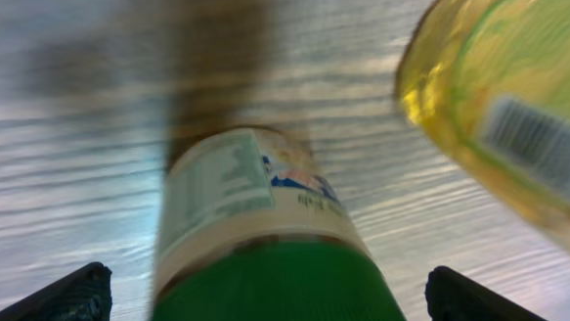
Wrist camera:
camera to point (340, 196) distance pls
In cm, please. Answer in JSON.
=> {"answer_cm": 15.7}
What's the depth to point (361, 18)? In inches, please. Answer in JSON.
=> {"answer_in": 4.5}
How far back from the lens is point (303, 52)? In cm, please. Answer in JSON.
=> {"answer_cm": 11.4}
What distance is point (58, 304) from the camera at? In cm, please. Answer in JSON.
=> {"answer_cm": 7.0}
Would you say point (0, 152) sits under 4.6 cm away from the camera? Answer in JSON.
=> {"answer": false}
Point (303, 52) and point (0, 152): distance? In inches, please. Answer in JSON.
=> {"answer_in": 4.4}
